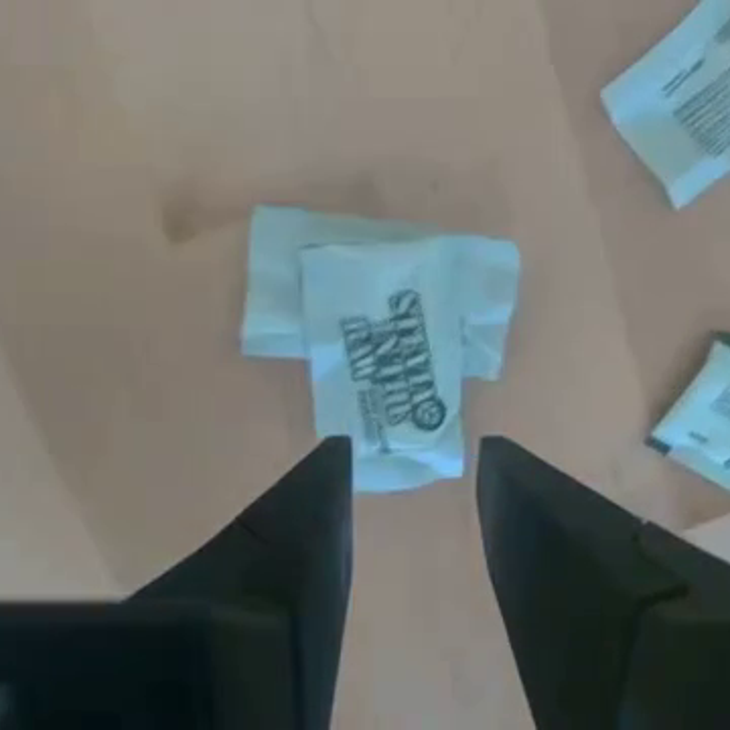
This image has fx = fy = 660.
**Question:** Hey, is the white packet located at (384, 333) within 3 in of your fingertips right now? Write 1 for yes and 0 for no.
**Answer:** 1

